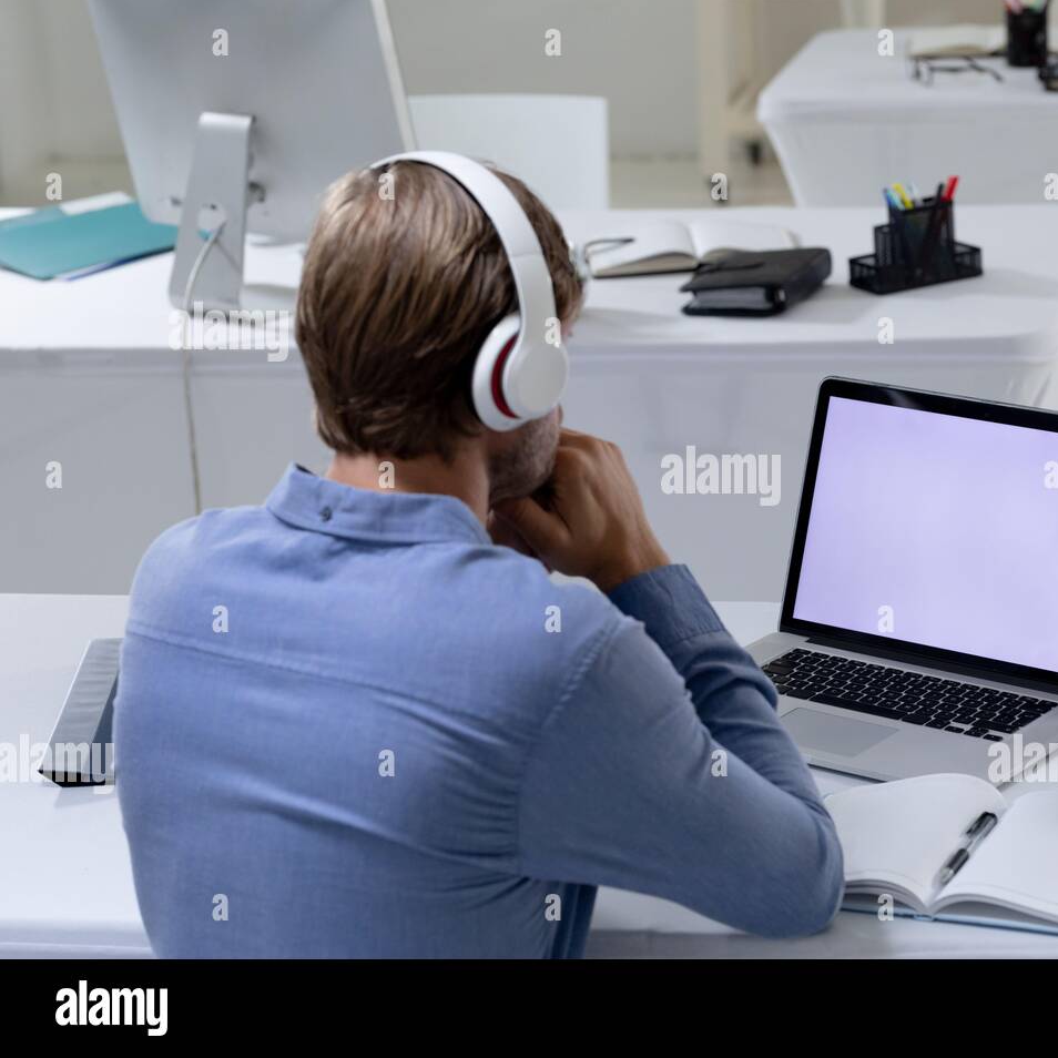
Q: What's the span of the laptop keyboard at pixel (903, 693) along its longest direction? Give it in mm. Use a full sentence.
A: The overall length of the laptop keyboard at pixel (903, 693) works out to 270 mm.
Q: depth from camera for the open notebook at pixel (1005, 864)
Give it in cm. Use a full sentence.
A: Measured from the camera, the open notebook at pixel (1005, 864) is 205.9 cm away.
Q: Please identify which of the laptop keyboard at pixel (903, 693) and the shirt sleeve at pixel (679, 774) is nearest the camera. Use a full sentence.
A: Of the laptop keyboard at pixel (903, 693) and the shirt sleeve at pixel (679, 774), the camera is closer to the shirt sleeve.
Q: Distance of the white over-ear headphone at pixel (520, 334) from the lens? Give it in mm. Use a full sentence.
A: Seen from the camera, the white over-ear headphone at pixel (520, 334) lies at a depth of 1881 mm.
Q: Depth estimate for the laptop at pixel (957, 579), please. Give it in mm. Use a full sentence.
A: From the viewpoint of this photo, the laptop at pixel (957, 579) is 2409 mm away.
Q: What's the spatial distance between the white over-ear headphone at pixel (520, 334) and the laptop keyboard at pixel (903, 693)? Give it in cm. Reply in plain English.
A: Straight-line distance, the white over-ear headphone at pixel (520, 334) to the laptop keyboard at pixel (903, 693): 64.8 cm.
